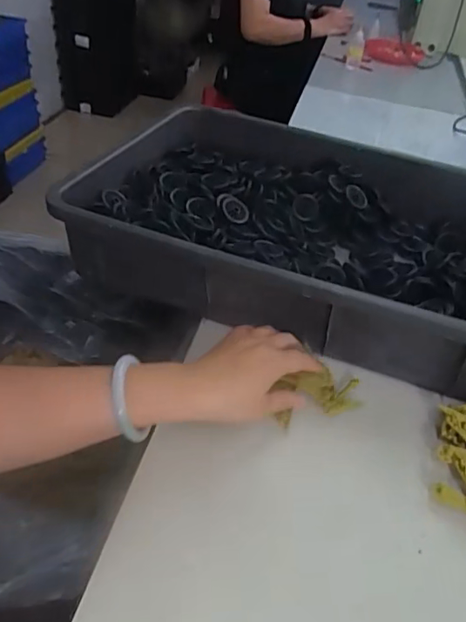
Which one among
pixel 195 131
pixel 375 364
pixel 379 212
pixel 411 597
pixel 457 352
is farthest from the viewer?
pixel 195 131

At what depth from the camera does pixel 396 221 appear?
2.256 ft

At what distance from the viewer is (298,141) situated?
0.730m

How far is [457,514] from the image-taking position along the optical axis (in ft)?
1.279

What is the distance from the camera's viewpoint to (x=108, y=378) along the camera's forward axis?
39.8cm

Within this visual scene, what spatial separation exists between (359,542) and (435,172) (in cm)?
51.8

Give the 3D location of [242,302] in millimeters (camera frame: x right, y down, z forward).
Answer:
(11, -8, 513)

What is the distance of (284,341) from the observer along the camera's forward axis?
17.50 inches

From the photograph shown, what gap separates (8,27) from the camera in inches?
82.13

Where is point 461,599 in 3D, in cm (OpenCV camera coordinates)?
(16.6, 21.0, 35.2)

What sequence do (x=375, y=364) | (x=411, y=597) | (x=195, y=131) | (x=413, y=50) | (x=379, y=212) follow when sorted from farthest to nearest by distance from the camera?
(x=413, y=50) → (x=195, y=131) → (x=379, y=212) → (x=375, y=364) → (x=411, y=597)

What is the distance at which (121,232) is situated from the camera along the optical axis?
502 millimetres

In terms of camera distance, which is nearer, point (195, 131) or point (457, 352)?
point (457, 352)

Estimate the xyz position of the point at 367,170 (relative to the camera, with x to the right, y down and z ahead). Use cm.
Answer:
(18.8, -19.5, 71.0)

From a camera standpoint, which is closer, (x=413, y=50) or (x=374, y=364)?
(x=374, y=364)

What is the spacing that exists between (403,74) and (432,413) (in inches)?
48.49

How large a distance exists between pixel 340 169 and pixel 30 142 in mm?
1984

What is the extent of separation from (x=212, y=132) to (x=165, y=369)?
468mm

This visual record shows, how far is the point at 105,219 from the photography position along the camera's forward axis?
512 mm

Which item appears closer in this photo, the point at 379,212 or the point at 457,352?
the point at 457,352

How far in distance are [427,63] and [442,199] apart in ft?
3.176

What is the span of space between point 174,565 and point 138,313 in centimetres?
47.0

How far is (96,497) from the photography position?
49.8 cm
